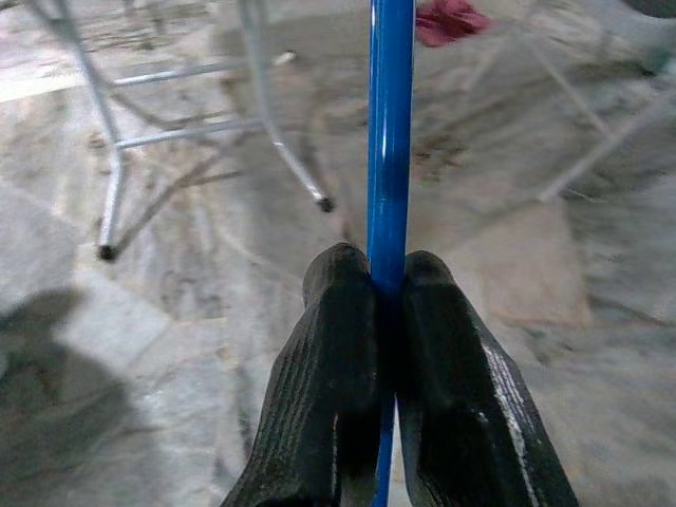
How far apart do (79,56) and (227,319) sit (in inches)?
22.20

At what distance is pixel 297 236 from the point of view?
92.6 cm

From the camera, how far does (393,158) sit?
0.07m

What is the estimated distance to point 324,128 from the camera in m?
1.09

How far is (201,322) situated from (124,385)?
17.7 cm

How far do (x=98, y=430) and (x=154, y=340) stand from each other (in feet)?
0.59

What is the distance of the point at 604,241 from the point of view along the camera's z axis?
3.003 feet

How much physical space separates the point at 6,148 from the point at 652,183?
5.169 ft

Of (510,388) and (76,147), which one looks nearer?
(510,388)

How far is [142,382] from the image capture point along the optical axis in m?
0.80

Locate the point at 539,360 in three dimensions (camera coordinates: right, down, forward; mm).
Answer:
(379, 210, 803)

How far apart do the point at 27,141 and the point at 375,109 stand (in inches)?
51.85

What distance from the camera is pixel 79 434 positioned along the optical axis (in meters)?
0.78

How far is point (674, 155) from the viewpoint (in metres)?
1.03

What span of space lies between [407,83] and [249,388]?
782mm

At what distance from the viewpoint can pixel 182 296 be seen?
0.87 m

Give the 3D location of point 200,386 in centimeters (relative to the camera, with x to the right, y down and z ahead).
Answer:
(-25.4, 25.2, 78.6)

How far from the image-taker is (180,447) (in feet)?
2.44

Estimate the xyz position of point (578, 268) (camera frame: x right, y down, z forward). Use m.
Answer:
(0.498, 0.041, 0.884)

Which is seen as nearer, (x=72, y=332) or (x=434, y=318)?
(x=434, y=318)

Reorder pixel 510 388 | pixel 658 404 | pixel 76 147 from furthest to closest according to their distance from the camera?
pixel 76 147
pixel 658 404
pixel 510 388

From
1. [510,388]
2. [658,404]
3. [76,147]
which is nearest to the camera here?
[510,388]

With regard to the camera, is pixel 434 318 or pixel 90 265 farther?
pixel 90 265
